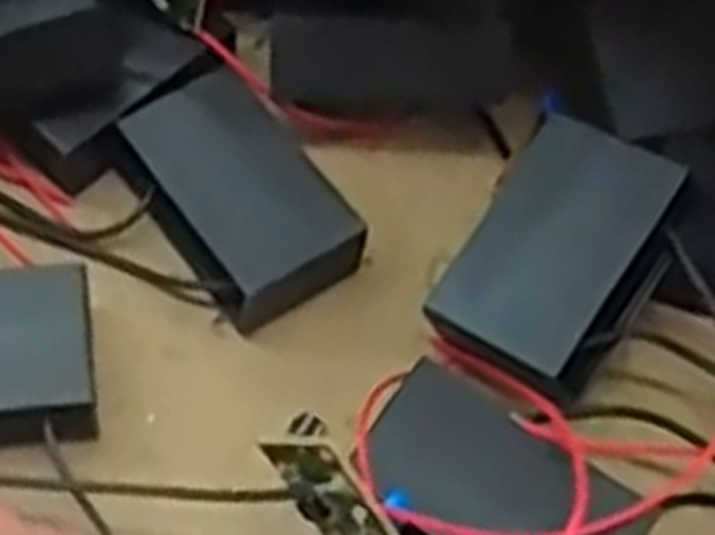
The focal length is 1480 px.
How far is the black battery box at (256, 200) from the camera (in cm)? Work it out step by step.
Edge pixels: (162, 94), (314, 297)
Actual size ≈ 5.1 cm
Size in the image = √((314 - 162)² + (297 - 94)²) = 254 px
Depth = focal length × actual size / size in the image = 1480 × 5.1 / 254 = 29.7 cm
